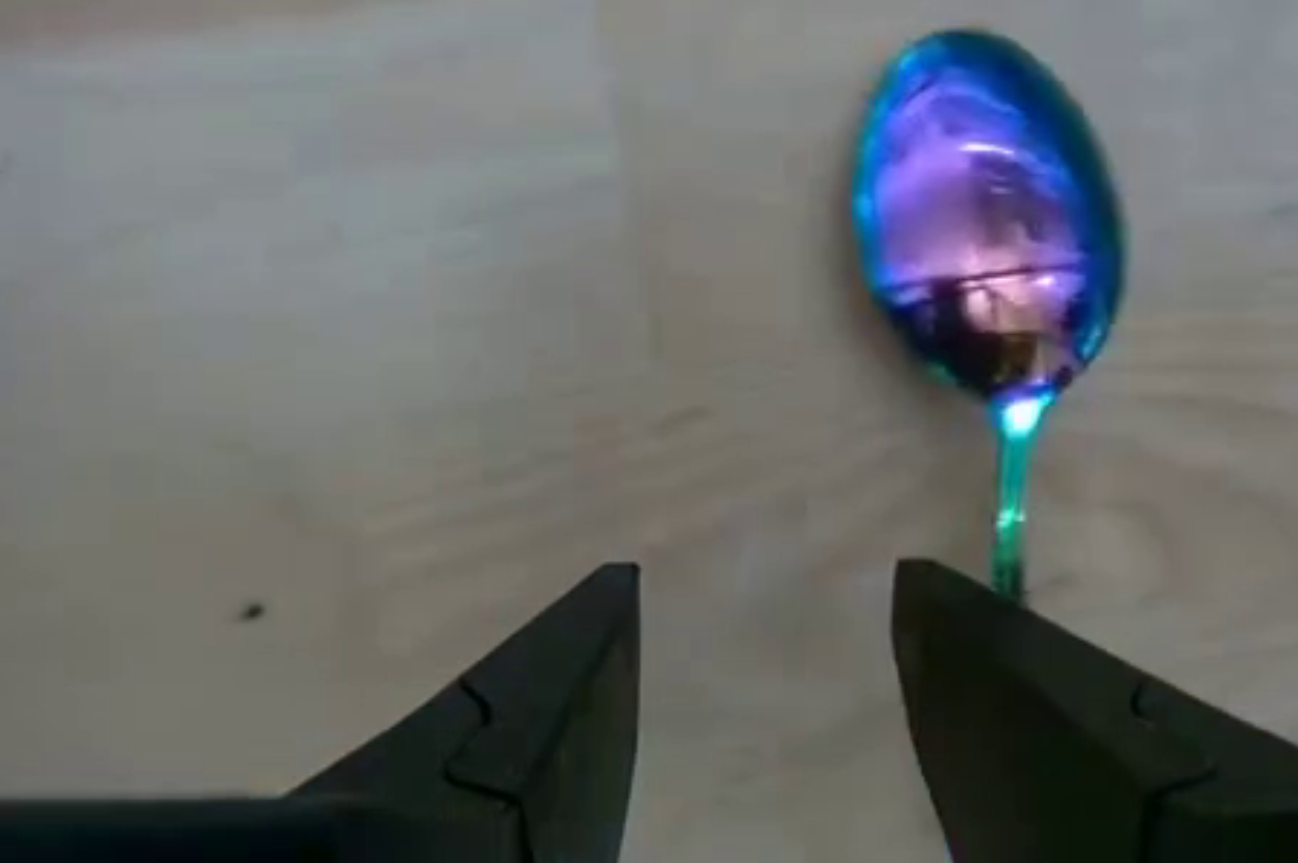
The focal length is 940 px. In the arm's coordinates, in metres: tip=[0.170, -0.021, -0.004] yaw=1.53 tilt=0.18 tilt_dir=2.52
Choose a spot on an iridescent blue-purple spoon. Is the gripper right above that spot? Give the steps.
Iridescent blue-purple spoon: at (989, 215)
Going straight down, the gripper lands at: (753, 574)
Offset right in the picture ≈ 0.024 m
Offset up in the picture ≈ 0.042 m
Picture right, in the arm's axes = (cos(yaw), sin(yaw)) = (cos(1.53), sin(1.53)) = (0.041, 0.999)
Picture up, in the arm's axes = (-sin(yaw), cos(yaw)) = (-0.999, 0.041)
Move = offset right * picture right + offset up * picture up = 0.024 * (0.041, 0.999) + 0.042 * (-0.999, 0.041) = (-0.041, 0.026) m
New position = tip + move = (0.170, -0.021) + (-0.041, 0.026) = (0.129, 0.005) m
Distance to move = sqrt((-0.041)^2 + 0.026^2) = 0.049 m
Lined up (within 0.02 m)? 0.049 >= 0.02, so no
